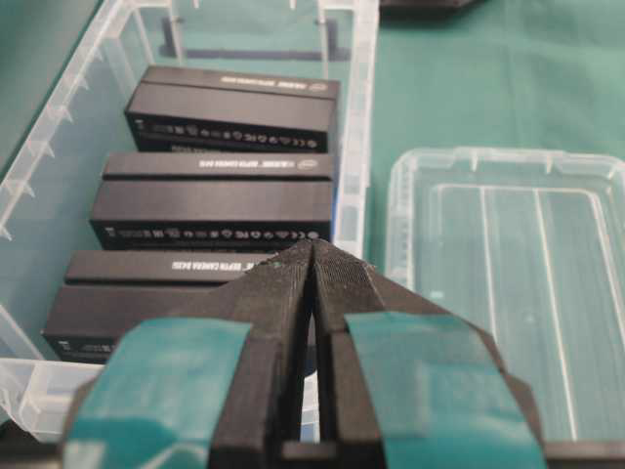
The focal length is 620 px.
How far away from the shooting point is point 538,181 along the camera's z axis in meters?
0.525

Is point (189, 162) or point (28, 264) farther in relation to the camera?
point (189, 162)

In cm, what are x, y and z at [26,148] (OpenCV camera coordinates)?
(-15.4, -4.6, 34.8)

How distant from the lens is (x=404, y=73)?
62.7cm

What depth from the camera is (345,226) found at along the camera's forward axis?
30.7 centimetres

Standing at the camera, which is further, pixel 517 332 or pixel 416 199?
pixel 416 199

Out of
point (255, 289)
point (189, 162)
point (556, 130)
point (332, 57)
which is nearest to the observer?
point (255, 289)

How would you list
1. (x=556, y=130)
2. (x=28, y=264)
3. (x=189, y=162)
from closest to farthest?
1. (x=28, y=264)
2. (x=189, y=162)
3. (x=556, y=130)

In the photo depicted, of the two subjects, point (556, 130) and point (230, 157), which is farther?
point (556, 130)

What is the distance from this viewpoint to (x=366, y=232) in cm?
50.1

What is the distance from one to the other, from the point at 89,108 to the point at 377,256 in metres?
0.235

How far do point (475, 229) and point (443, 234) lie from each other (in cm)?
2.6

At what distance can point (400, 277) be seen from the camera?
46.7cm

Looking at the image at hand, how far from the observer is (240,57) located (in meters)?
0.487

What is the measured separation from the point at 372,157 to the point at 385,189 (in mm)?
39

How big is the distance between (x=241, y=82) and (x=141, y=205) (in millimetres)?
124

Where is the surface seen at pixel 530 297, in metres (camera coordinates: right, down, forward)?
(0.167, 0.049, 0.454)

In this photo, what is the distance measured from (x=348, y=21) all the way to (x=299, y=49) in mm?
49

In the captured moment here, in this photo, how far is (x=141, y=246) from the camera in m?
0.387

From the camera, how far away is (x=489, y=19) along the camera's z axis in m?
0.683

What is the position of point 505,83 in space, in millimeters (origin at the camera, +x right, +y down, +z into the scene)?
(201, -145, 612)

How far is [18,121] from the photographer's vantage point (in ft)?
1.921

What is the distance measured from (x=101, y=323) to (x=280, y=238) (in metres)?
0.114
